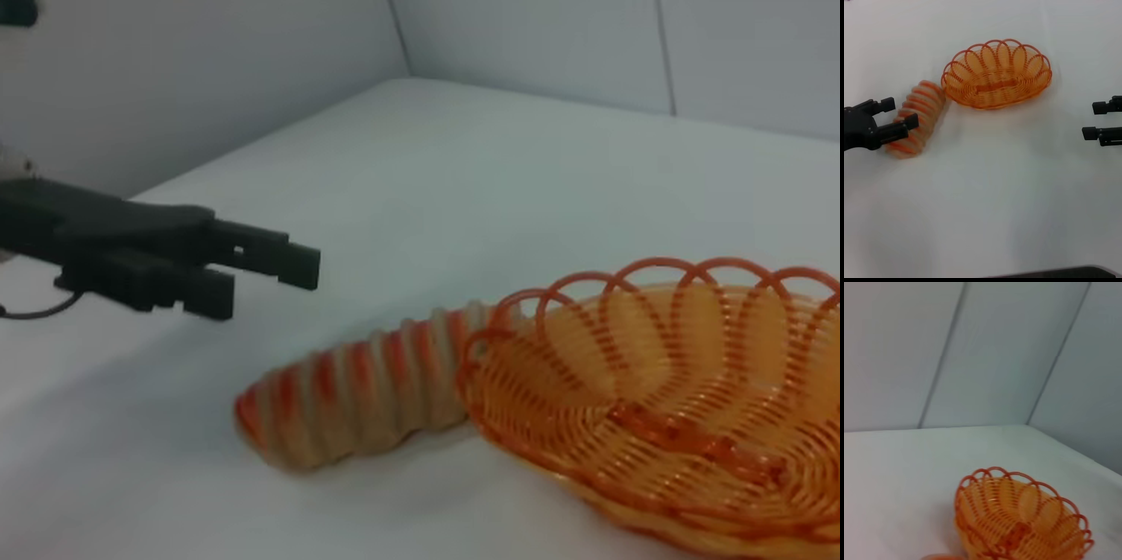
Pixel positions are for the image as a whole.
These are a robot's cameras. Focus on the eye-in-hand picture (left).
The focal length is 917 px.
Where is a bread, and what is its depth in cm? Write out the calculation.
Location: (362, 402)
Endpoints: (354, 341), (392, 449)
Size in pixels = √((392 - 354)² + (449 - 341)²) = 114 px
True size ≈ 5.6 cm
Depth = focal length · true size / size in pixels = 917 · 5.6 / 114 = 45.0 cm
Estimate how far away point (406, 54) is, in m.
0.984
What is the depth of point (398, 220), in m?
0.661
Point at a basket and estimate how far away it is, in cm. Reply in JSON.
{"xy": [707, 408], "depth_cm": 37.0}
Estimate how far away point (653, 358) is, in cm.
39.9
